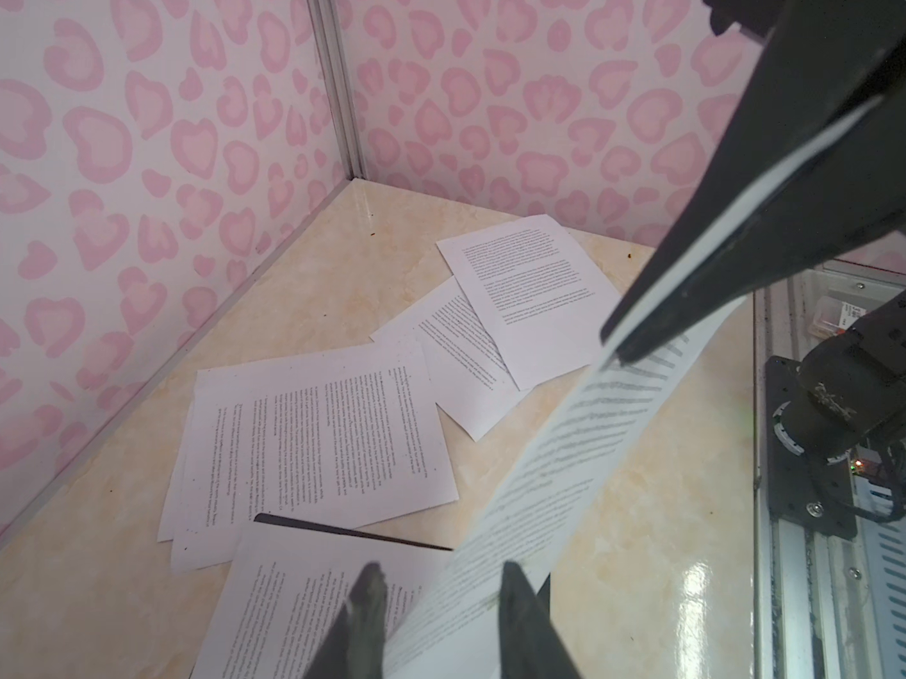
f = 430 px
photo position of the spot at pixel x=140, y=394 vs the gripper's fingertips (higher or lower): Higher.
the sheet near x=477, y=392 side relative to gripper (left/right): Right.
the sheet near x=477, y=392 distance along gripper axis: 390 mm.
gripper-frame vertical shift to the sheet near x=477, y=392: 208 mm down.
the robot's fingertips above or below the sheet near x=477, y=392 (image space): Below.
